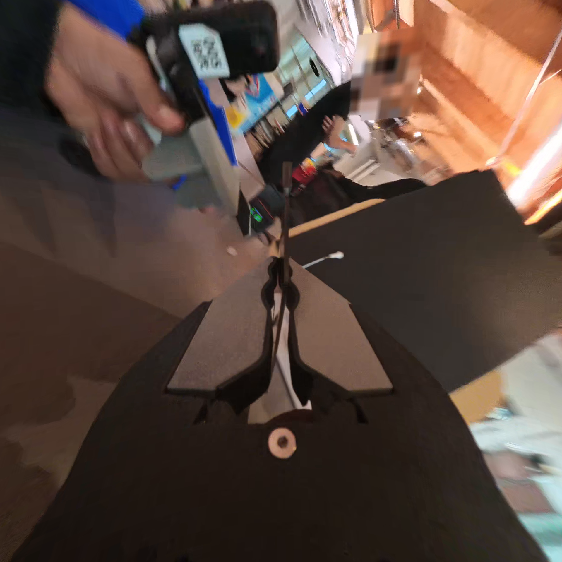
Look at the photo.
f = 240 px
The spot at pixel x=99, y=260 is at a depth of 0.7 ft.
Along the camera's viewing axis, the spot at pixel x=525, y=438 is 12.6 ft out.
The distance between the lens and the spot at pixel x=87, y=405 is 0.5 ft.
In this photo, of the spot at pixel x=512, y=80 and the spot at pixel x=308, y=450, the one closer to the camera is the spot at pixel x=308, y=450.
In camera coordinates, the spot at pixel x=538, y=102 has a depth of 9.3 ft.
